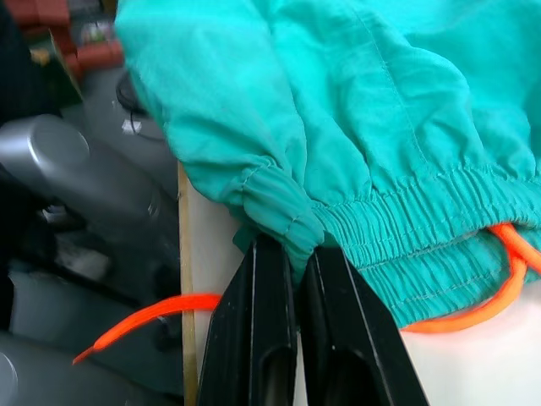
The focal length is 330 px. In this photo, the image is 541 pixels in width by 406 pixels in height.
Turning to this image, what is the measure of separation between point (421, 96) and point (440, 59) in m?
0.018

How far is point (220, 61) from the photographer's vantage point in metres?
0.105

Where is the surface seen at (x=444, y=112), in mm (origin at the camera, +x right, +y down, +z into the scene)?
(60, -30, 114)

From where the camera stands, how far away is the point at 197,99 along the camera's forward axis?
0.098 m

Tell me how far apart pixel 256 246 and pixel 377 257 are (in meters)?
0.043

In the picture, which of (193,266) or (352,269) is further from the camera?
(193,266)

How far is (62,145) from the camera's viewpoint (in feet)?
1.135

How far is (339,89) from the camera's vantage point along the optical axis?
13.1cm

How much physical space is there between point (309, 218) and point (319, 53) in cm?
9.3

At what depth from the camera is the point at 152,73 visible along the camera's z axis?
3.95 inches

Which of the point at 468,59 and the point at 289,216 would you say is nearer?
the point at 289,216

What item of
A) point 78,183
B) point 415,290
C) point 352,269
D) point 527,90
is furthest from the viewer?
point 78,183

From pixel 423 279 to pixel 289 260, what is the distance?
5.0 centimetres

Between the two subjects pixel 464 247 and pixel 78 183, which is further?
pixel 78 183

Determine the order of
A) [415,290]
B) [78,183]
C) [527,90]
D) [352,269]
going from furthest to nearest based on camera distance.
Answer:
[78,183]
[527,90]
[415,290]
[352,269]

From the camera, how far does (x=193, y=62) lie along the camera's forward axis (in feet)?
0.332

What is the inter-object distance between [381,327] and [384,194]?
0.052 m

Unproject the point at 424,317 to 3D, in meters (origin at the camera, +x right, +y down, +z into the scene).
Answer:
(0.046, 0.035, 0.099)

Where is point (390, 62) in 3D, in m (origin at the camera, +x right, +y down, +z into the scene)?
(0.047, -0.054, 0.130)

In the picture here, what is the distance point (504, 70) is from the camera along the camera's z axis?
142mm

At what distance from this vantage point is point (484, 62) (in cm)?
14.3

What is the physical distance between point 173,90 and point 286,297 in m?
0.069

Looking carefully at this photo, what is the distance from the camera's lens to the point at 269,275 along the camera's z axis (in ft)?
0.226
